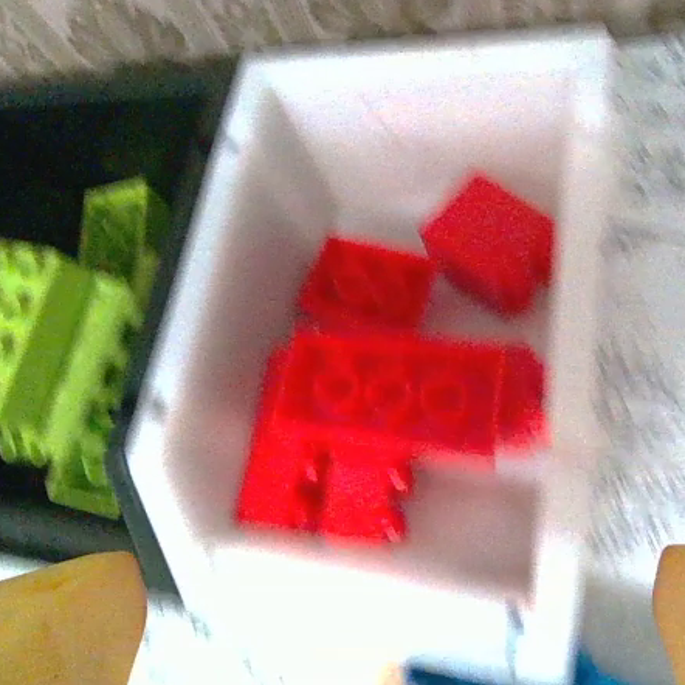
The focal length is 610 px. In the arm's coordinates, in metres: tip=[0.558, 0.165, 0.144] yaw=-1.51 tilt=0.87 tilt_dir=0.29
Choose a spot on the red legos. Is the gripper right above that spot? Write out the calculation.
Red legos: at (388, 388)
Where the gripper would land: (474, 590)
Error right in the image ≈ -0.018 m
Error up in the image ≈ 0.054 m
Image right, in the arm's axes = (cos(yaw), sin(yaw)) = (cos(-1.51), sin(-1.51)) = (0.061, -0.998)
Image up, in the arm's axes = (-sin(yaw), cos(yaw)) = (0.998, 0.061)
Move = error right · image right + error up · image up = -0.018 · (0.061, -0.998) + 0.054 · (0.998, 0.061) = (0.053, 0.021) m
Target = tip + move = (0.558, 0.165) + (0.053, 0.021) = (0.611, 0.186) m
Distance to move = √(0.053² + 0.021²) = 0.057 m
Lined up (within 0.02 m)? 0.057 ≥ 0.02, so no
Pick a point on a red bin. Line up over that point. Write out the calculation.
Red bin: at (403, 134)
Where the gripper would land: (474, 590)
Error right in the image ≈ -0.013 m
Error up in the image ≈ 0.151 m
Image right, in the arm's axes = (cos(yaw), sin(yaw)) = (cos(-1.51), sin(-1.51)) = (0.061, -0.998)
Image up, in the arm's axes = (-sin(yaw), cos(yaw)) = (0.998, 0.061)
Move = error right · image right + error up · image up = -0.013 · (0.061, -0.998) + 0.151 · (0.998, 0.061) = (0.150, 0.022) m
Target = tip + move = (0.558, 0.165) + (0.150, 0.022) = (0.708, 0.187) m
Distance to move = √(0.150² + 0.022²) = 0.152 m
Lined up already (within 0.02 m)? 0.152 ≥ 0.02, so no
